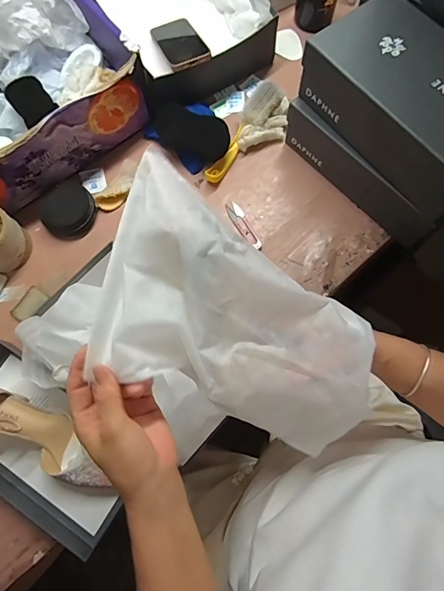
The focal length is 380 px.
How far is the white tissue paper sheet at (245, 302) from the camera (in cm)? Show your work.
Edges: (110, 259), (374, 351)
True size ≈ 27.0 cm
Size in pixels = √((374 − 110)² + (351 − 259)²) = 280 px
Distance from the camera = focal length × true size / size in pixels = 380 × 27.0 / 280 = 36.6 cm
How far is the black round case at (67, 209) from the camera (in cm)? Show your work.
Edges: (52, 189), (87, 234)
True size ≈ 9.8 cm
Size in pixels = √((87 − 52)² + (234 − 189)²) = 57 px
Distance from the camera = focal length × true size / size in pixels = 380 × 9.8 / 57 = 65.3 cm
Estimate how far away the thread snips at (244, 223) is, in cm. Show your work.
Edges: (229, 201), (259, 250)
True size ≈ 9.8 cm
Size in pixels = √((259 − 229)² + (250 − 201)²) = 57 px
Distance from the camera = focal length × true size / size in pixels = 380 × 9.8 / 57 = 65.3 cm
